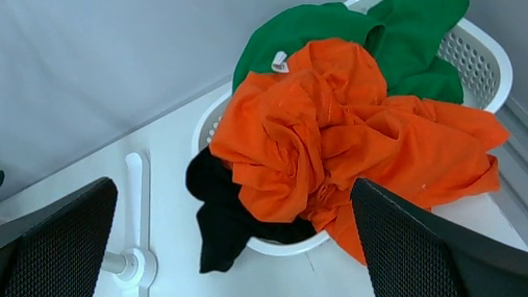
The forward distance from the fingertips along the gripper's axis to the white basket at <481, 60> is 27 centimetres.
Measured sideways from the fingers, the position of the white basket at <481, 60> is 28 centimetres to the right.
